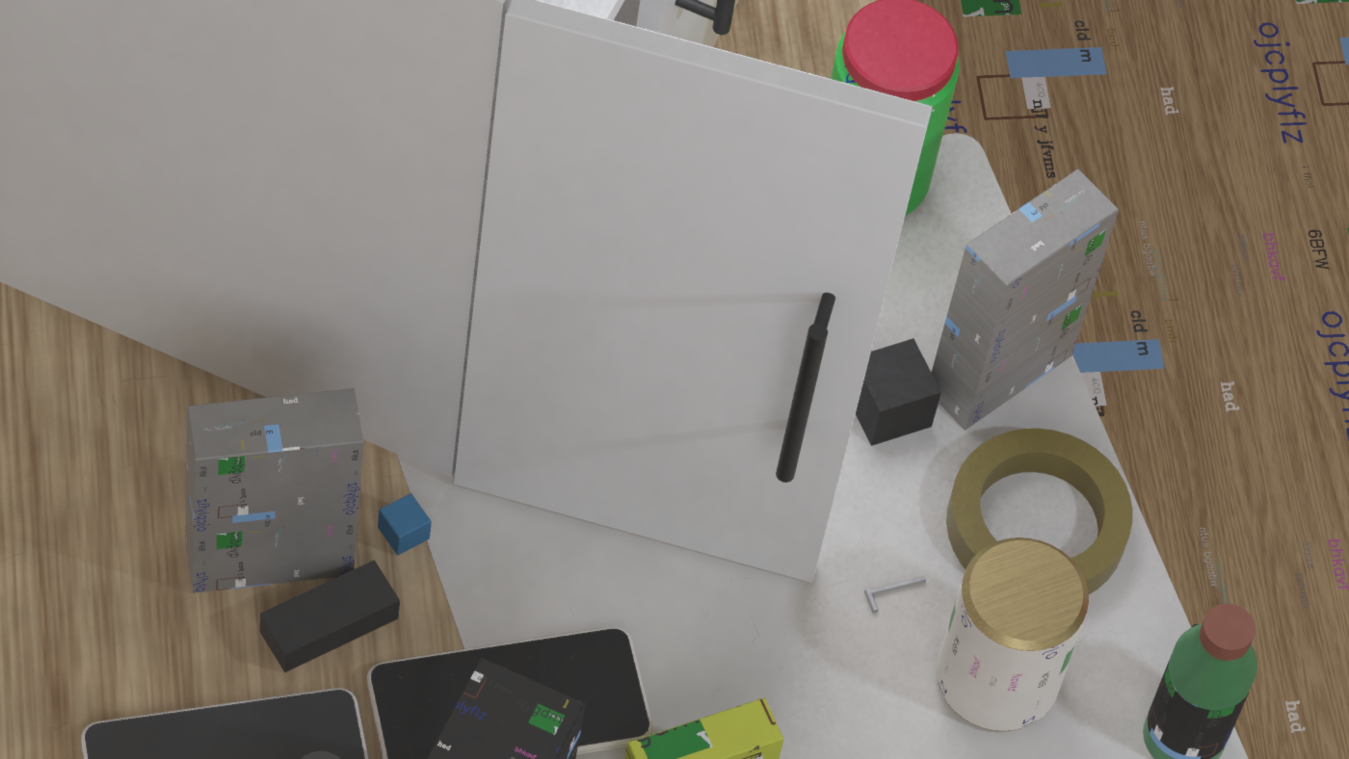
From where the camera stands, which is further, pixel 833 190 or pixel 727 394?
pixel 727 394

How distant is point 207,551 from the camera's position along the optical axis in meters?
2.71

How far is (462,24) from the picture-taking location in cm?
242.4

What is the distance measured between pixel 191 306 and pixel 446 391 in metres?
0.17

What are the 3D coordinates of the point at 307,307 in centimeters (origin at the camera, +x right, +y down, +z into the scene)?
(-21.4, -4.2, 271.9)

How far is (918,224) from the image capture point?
9.630ft

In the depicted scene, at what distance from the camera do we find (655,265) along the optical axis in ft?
8.36

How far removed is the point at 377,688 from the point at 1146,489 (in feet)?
4.47

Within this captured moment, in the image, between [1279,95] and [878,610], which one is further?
[1279,95]

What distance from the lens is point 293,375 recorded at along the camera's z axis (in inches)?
109.82

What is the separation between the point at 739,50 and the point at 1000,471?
0.35m

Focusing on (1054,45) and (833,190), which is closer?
(833,190)

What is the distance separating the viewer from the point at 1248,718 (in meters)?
3.85

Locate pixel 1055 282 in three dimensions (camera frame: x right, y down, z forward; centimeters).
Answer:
(22.7, -5.8, 277.2)

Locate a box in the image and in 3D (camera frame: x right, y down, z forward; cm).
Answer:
(272, 489), at (-23.0, 6.3, 266.2)

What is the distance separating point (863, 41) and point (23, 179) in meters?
0.51

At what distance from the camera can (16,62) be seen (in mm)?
2638

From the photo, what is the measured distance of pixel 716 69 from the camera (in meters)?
2.38
